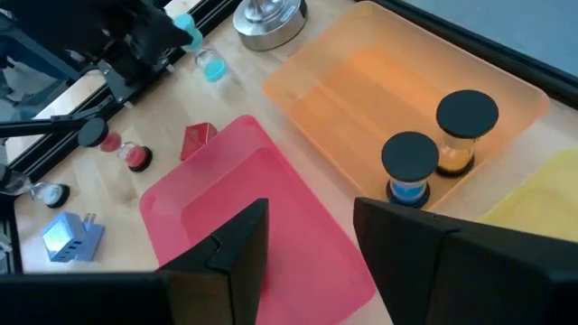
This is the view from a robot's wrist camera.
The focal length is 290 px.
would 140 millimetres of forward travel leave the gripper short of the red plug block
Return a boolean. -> True
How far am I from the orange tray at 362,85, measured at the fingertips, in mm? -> Approximately 346 millimetres.
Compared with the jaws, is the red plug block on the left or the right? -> Left!
